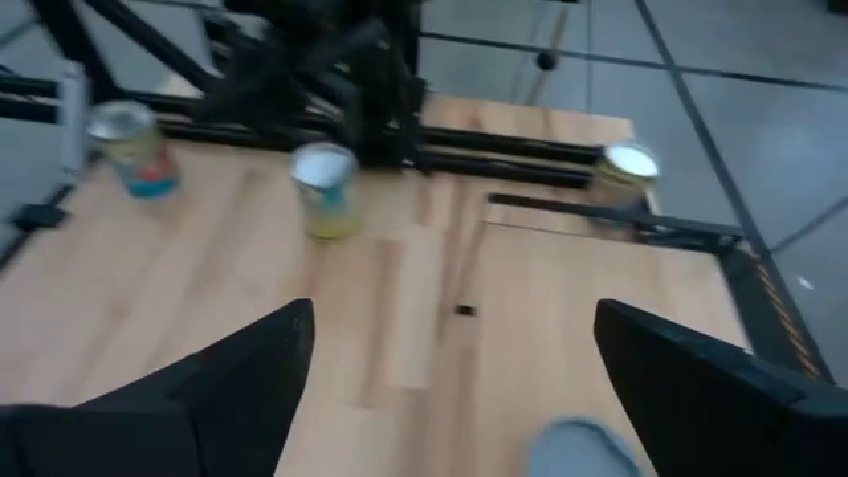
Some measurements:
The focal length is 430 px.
1. the silver-topped can at (x=626, y=176) how wide
approx. 2.5 inches
